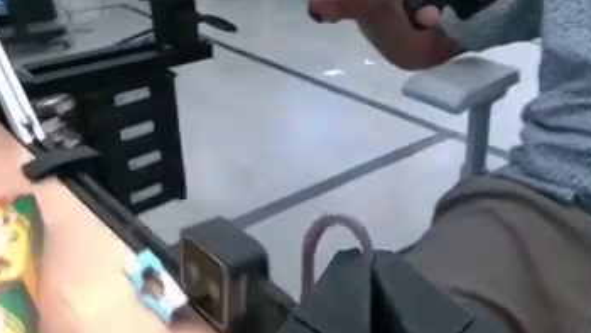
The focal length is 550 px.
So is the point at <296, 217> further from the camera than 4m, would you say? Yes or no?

No

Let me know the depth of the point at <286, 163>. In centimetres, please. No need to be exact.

224cm

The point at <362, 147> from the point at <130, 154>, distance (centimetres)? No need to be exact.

172cm

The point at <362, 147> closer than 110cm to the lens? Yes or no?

No

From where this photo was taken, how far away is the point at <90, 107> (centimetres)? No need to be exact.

66cm

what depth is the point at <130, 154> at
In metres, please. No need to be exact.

0.71m

